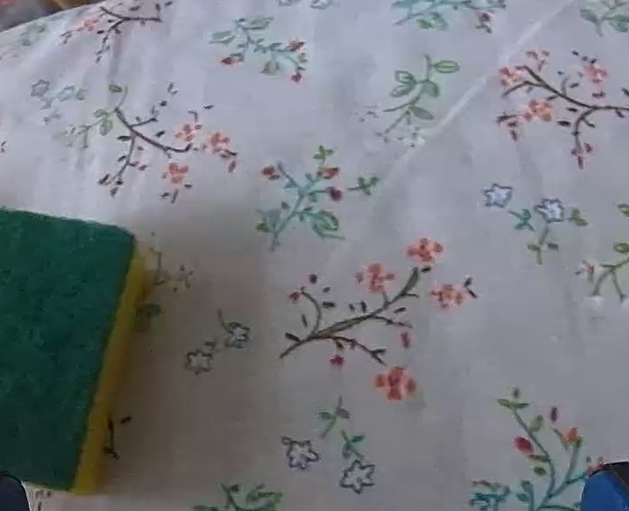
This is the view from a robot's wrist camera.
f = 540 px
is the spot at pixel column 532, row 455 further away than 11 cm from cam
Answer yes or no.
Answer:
Yes
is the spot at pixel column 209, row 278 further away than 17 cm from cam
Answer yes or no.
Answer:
Yes
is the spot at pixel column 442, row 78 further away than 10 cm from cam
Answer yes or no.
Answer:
Yes
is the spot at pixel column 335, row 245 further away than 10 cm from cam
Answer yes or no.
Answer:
Yes
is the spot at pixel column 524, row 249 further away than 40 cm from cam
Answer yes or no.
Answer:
No
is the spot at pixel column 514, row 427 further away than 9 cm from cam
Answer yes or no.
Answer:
Yes
